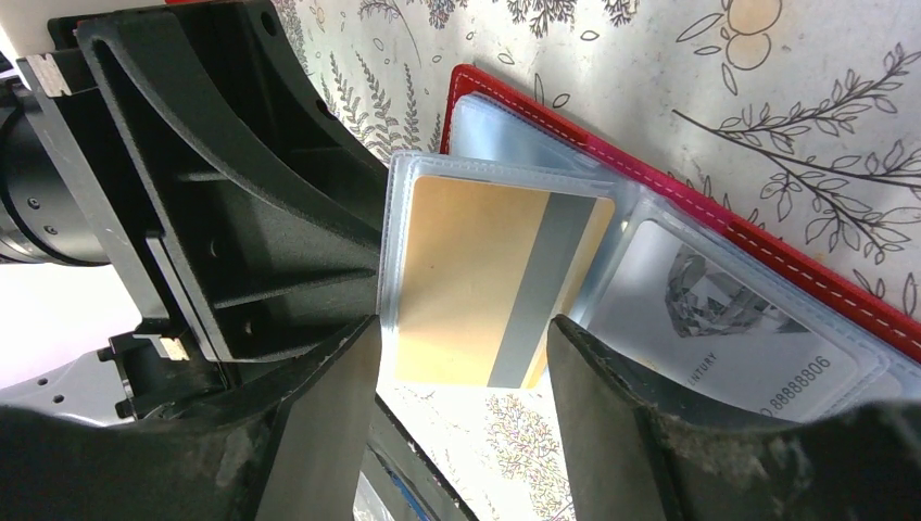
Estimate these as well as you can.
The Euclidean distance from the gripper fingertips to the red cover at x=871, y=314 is 0.100 m.
